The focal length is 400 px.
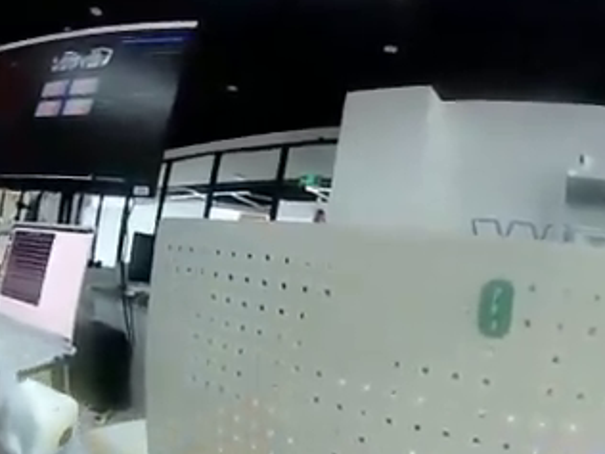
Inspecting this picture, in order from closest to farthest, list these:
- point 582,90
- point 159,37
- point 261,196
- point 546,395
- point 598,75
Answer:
1. point 546,395
2. point 159,37
3. point 598,75
4. point 582,90
5. point 261,196

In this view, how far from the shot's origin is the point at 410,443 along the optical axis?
0.297m

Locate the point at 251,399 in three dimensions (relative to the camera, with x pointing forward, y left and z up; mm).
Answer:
(402, 60, -180)

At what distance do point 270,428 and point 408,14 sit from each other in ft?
8.635

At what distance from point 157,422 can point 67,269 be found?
415 mm

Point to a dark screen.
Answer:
(87, 108)

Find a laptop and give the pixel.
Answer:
[20,297]

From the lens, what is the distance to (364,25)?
2552mm

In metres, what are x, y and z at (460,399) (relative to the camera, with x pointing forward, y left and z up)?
(0.281, -0.122, -0.136)

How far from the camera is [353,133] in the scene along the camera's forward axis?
3.090 meters

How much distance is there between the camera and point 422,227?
262.8cm

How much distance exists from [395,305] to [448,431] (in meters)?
0.116

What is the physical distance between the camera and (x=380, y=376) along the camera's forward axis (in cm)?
32.4

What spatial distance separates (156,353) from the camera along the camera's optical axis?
20.12 inches

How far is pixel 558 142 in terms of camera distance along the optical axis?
238.5 centimetres

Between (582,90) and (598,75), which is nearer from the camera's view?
(598,75)

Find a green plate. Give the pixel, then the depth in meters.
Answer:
(492,309), 0.279 meters

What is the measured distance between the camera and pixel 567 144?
234.1cm

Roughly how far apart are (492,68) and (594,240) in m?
1.563

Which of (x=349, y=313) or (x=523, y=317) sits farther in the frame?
(x=349, y=313)
